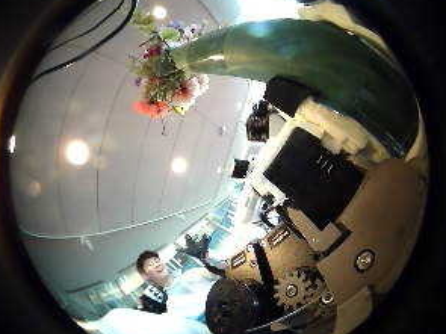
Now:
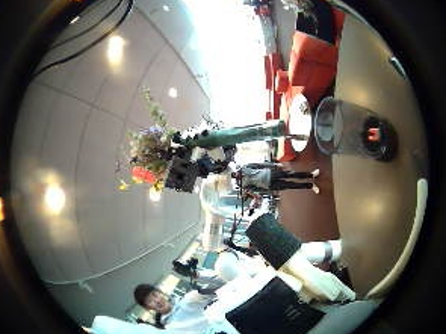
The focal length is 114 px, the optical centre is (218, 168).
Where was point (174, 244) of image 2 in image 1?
[185, 216]
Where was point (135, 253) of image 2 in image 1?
[146, 217]
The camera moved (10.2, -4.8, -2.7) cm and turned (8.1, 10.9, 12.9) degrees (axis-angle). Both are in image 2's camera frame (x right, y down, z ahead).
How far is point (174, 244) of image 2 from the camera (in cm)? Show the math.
In image 1: (185, 216)
Lens distortion: too large to triangulate
Estimated depth: about 232.4 cm
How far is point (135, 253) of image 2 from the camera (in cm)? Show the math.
In image 1: (146, 217)
Lens distortion: too large to triangulate
Estimated depth: about 128.1 cm
